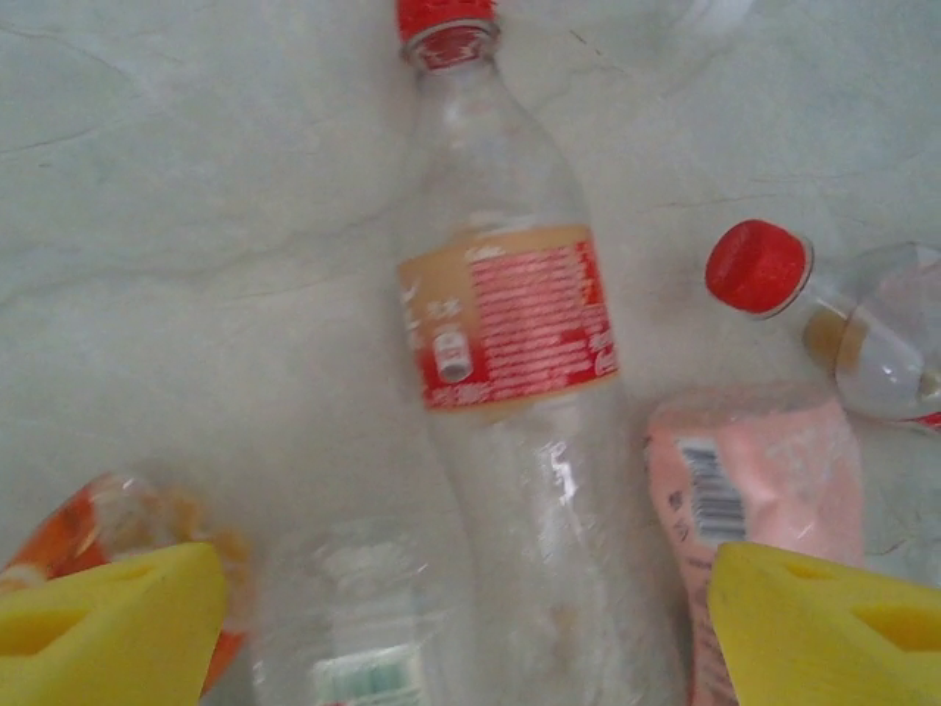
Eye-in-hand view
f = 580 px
Q1. Approaching the pink bottle at (x=757, y=493) to sweep it apart from the orange bottle at (x=88, y=537): come at it from the right or left, in camera terms?
A1. left

Q2. Should a rope on the orange bottle at (x=88, y=537) be pulled leftwards to centre it in the frame?
A2. no

